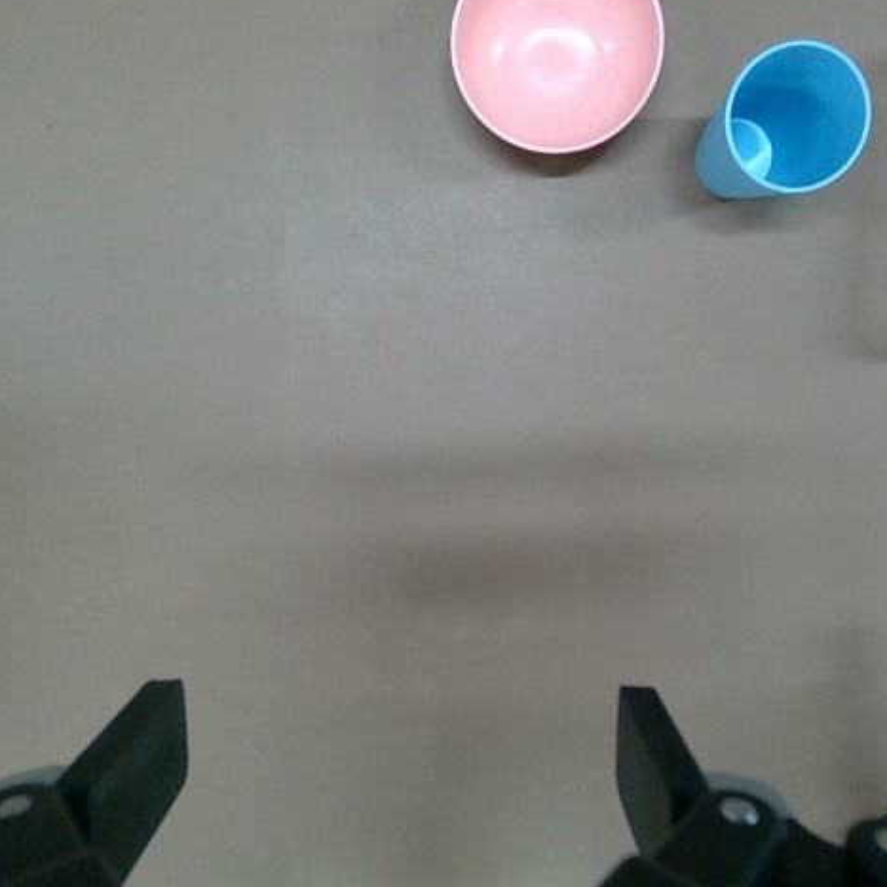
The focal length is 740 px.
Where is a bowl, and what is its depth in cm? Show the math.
Position in the image: (555, 52)
Edges: (452, 64), (660, 64)
Size in the image = 660 - 452 = 208 px
Actual size ≈ 13.4 cm
Distance = focal length × actual size / size in the image = 740 × 13.4 / 208 = 47.7 cm
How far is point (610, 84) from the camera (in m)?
0.494
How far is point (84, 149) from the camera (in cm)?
52.9
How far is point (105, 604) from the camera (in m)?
0.577
